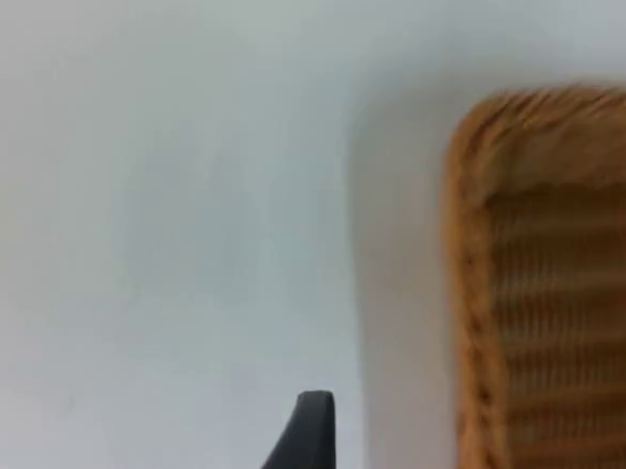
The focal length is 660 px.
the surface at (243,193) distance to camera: 30.9 cm
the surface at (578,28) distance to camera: 37.8 cm
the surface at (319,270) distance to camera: 31.6 cm
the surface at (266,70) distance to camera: 31.7 cm
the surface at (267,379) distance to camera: 30.3 cm
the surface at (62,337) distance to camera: 28.0 cm
